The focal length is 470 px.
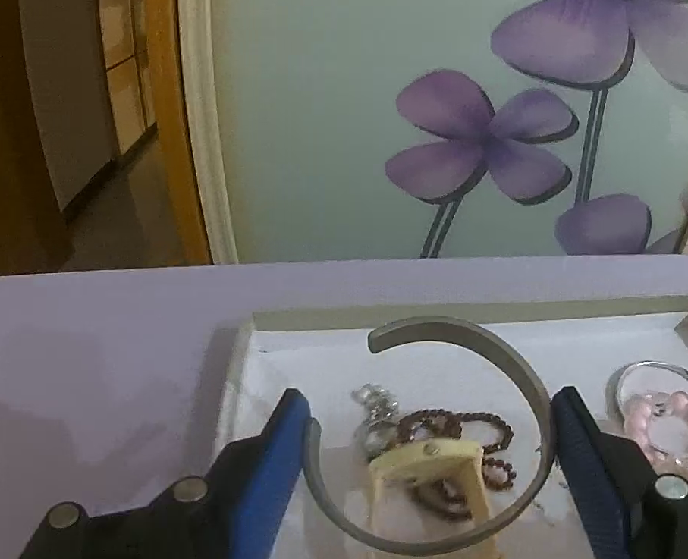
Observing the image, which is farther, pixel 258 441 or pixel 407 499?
pixel 407 499

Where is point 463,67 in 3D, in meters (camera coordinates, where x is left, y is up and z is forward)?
(-0.144, 0.274, 0.542)

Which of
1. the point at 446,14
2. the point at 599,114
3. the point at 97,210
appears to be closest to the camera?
the point at 446,14

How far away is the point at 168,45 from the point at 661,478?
0.61 m

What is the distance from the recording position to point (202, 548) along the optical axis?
0.222 ft

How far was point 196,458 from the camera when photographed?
0.678ft

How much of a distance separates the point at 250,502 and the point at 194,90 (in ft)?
1.87

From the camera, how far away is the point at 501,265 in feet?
1.04

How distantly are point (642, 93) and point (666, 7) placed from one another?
14.3 centimetres

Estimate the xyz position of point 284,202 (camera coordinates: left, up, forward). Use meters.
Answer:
(0.089, 0.111, 0.669)

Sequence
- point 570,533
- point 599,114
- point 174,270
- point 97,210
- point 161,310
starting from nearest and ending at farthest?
point 570,533 → point 161,310 → point 174,270 → point 599,114 → point 97,210

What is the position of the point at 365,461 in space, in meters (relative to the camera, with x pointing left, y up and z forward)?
(-0.008, -0.083, 0.202)

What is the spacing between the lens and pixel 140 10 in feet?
7.70

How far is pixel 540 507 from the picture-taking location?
6.87 inches

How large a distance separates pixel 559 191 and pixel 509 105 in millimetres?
169

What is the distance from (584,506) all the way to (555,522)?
4.42 inches

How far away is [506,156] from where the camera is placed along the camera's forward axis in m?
0.62

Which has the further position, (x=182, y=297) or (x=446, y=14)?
(x=446, y=14)

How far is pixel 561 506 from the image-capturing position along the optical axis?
0.567 feet

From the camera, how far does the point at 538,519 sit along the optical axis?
0.17 meters

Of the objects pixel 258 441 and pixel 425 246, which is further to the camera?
pixel 425 246

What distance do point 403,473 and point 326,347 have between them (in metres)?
0.10

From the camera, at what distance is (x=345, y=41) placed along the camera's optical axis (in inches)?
20.67
